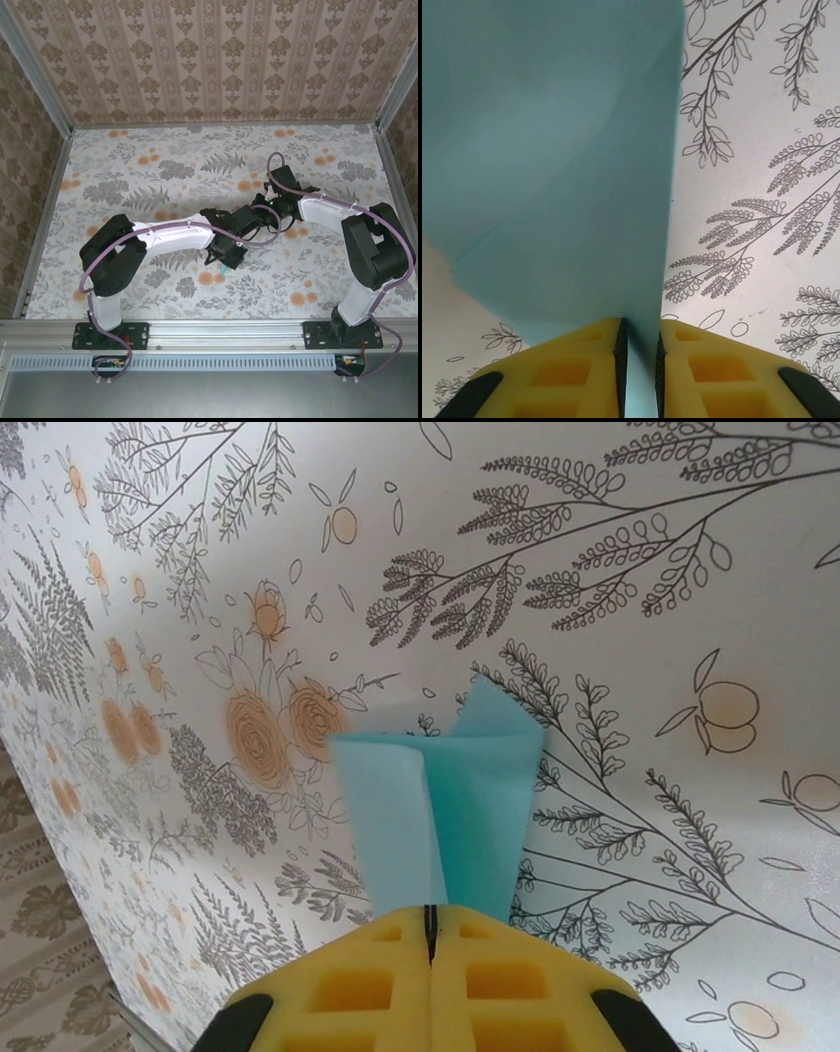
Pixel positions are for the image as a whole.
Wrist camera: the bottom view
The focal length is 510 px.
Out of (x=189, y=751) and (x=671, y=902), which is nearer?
(x=671, y=902)

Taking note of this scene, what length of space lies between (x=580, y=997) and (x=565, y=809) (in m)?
0.063

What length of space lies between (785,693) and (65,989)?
2.606 feet

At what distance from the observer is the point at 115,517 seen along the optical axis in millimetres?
211

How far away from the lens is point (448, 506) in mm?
113

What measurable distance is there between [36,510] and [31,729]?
24.5 centimetres

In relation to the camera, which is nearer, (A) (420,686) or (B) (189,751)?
(A) (420,686)

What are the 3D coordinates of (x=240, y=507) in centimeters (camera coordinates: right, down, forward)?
(-5.7, -7.1, 15.8)

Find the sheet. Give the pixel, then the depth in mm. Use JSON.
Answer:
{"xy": [446, 802], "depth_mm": 141}

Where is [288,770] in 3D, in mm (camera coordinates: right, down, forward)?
(-51, 13, 192)

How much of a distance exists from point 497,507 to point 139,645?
7.88 inches

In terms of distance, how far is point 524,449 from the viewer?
9.8cm

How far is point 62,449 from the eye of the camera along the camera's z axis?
8.69 inches

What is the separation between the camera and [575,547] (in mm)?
98

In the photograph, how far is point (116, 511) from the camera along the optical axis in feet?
0.687

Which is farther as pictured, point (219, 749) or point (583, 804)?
point (219, 749)

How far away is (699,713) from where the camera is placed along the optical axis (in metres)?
0.094

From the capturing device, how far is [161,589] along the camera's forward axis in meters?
0.207
